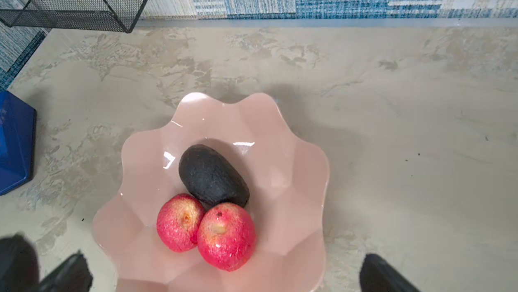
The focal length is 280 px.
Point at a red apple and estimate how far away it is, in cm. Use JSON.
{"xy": [227, 231], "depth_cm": 27.0}
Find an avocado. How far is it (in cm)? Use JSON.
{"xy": [216, 184], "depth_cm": 30.4}
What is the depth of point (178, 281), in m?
0.29
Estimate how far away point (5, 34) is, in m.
0.67
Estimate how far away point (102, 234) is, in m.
0.30
